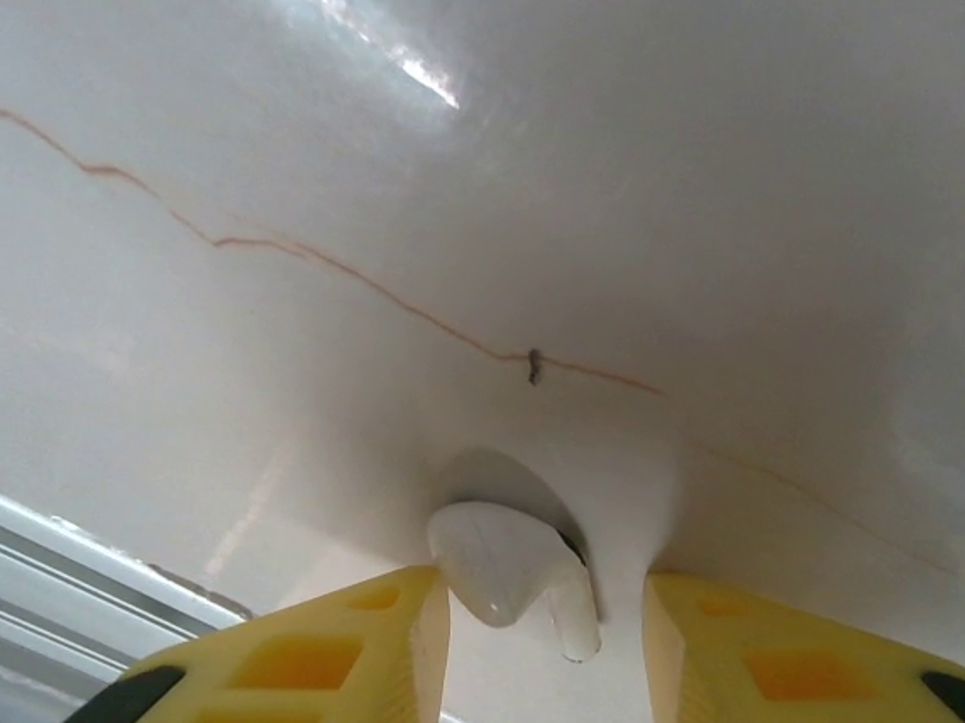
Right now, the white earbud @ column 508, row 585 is 1.6 cm from the gripper tips.
